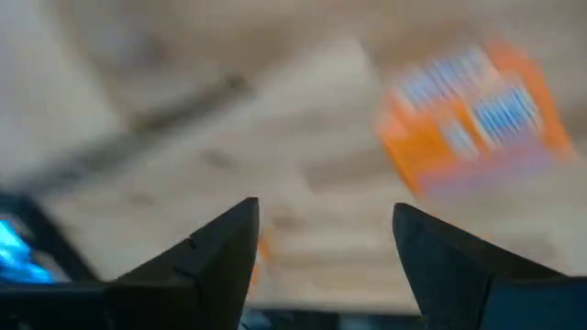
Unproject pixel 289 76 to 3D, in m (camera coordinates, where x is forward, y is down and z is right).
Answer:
(0.278, -0.083, -0.009)

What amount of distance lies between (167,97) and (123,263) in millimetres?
394

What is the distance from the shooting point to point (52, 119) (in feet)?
1.387

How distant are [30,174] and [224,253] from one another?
0.634m

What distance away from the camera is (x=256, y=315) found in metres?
0.471

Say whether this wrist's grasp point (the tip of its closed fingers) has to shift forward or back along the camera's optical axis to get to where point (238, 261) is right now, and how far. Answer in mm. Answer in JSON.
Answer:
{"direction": "back", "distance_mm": 28}

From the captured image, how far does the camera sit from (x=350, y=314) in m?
0.414

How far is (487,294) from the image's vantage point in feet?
0.196

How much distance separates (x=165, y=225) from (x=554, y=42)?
491 mm

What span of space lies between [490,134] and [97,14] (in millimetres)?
404

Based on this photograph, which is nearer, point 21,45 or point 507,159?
point 507,159

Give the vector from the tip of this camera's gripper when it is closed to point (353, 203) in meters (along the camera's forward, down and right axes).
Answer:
(0.213, 0.023, 0.048)

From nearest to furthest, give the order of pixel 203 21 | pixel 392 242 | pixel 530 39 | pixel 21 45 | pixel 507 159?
pixel 530 39
pixel 507 159
pixel 203 21
pixel 392 242
pixel 21 45

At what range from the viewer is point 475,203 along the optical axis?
27.8 cm

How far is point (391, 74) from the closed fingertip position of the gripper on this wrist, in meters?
0.181

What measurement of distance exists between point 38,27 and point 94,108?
105 mm

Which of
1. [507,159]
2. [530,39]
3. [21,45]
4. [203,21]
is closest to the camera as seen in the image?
[530,39]

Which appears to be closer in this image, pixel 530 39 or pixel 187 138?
pixel 530 39

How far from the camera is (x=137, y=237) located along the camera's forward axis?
1.636 ft

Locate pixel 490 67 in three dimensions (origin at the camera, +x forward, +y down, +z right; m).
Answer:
(0.223, -0.074, 0.145)

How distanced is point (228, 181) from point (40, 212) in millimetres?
454

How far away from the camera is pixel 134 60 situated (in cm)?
32.7

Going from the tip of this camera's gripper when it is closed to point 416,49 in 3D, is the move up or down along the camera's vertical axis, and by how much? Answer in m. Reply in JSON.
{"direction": "up", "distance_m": 0.110}

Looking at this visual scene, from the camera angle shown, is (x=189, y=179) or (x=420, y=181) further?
(x=189, y=179)

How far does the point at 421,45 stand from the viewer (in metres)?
0.231

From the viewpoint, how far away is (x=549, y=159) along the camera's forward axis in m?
0.241

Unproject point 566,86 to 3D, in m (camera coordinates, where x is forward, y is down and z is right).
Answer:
(0.215, -0.057, 0.195)
